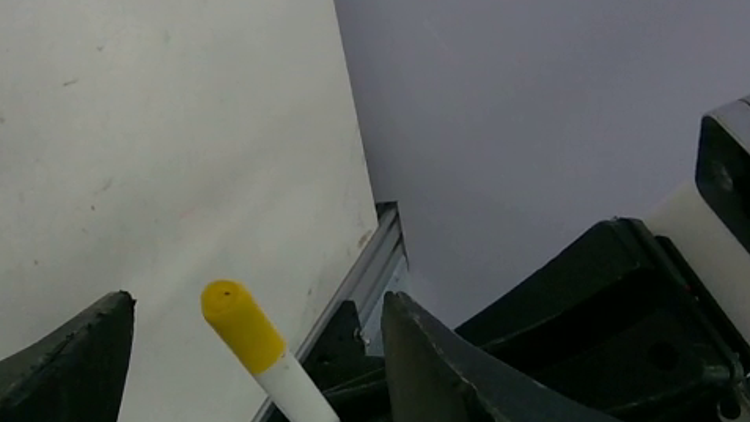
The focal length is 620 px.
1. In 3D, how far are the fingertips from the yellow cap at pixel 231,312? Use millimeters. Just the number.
10
